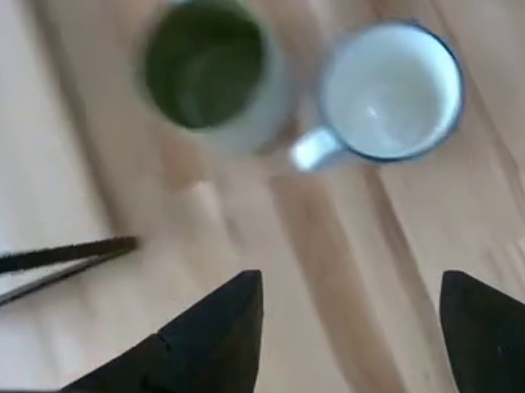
From the camera's view, the hand is located, with respect to the blue-and-white mug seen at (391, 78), on the left.
The vertical direction in the image that takes the gripper away from the blue-and-white mug is down.
